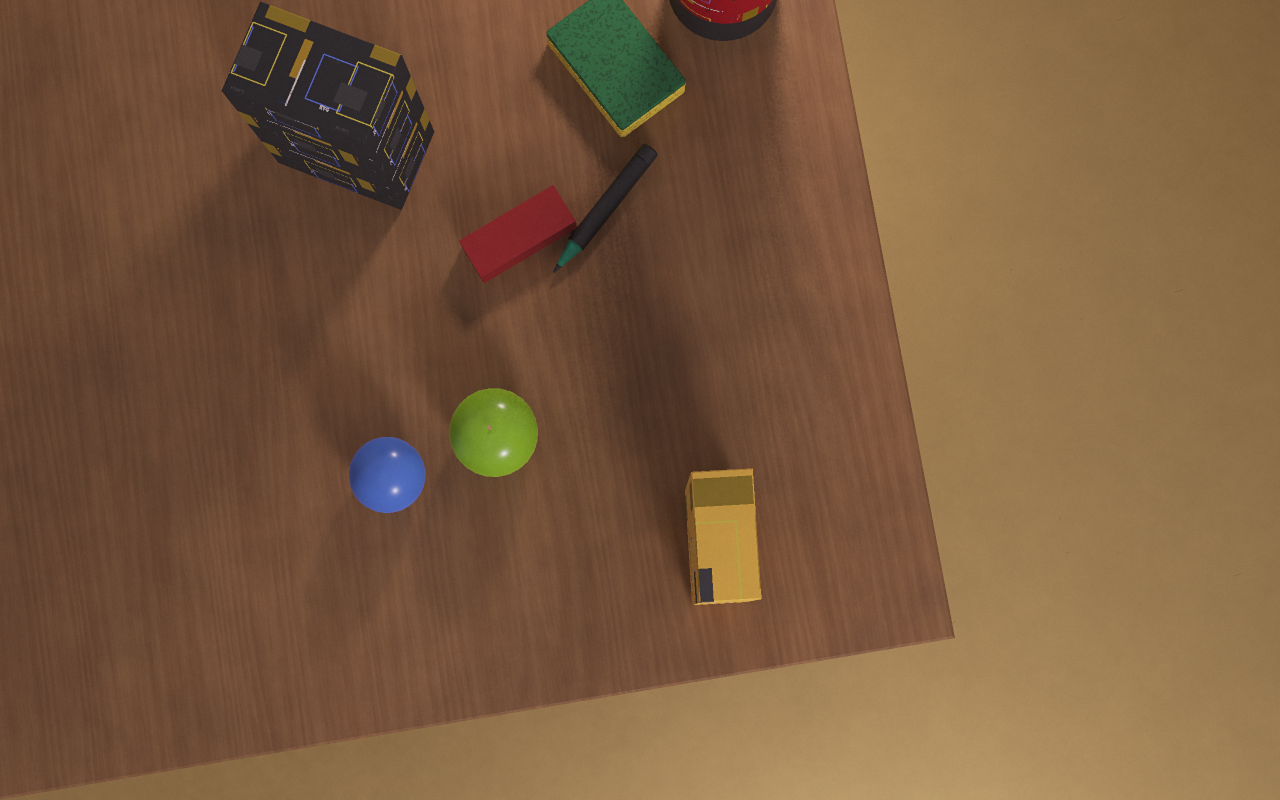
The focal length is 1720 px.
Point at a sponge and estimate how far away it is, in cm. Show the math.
Location: (616, 63)
Edges: (576, 10), (656, 112)
Apparent span = √((656 - 576)² + (112 - 10)²) = 130 px
True span ≈ 10.2 cm
Depth = focal length × true span / apparent span = 1720 × 10.2 / 130 = 135.0 cm
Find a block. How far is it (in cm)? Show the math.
Location: (518, 234)
Edges: (471, 261), (565, 206)
Apparent span = √((565 - 471)² + (261 - 206)²) = 109 px
True span ≈ 8.3 cm
Depth = focal length × true span / apparent span = 1720 × 8.3 / 109 = 131.0 cm
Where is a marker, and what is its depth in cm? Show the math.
Location: (607, 203)
Edges: (554, 271), (651, 148)
Apparent span = √((651 - 554)² + (271 - 148)²) = 157 px
True span ≈ 12.2 cm
Depth = focal length × true span / apparent span = 1720 × 12.2 / 157 = 133.7 cm
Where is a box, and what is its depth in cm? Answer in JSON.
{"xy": [330, 105], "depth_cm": 115.7}
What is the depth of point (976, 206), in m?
2.11
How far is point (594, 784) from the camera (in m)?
2.02
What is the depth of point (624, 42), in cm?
132.7
